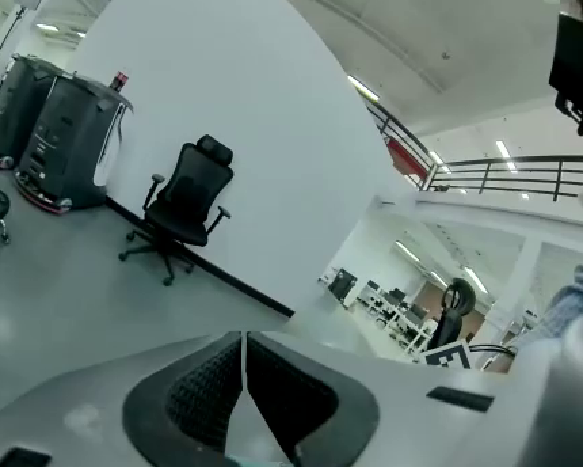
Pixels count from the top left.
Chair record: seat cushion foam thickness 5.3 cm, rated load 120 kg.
Which one is less deep in the scene, point (273, 227) or the office chair located at (187, 197)?

Should be the office chair located at (187, 197).

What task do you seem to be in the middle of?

No clear task; the gripper is empty.

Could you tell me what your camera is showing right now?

My gripper is over a pale surface in a large indoor workspace, with a black chair against a white wall, dark wheeled machines to the left, and desks and a railed upper level to the right.

how far between the office chair located at (187, 197) and the white wall located at (208, 90)

Around 106cm, point to point.

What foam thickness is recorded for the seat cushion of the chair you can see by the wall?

The seat cushion's foam thickness is recorded as 5.3 cm.

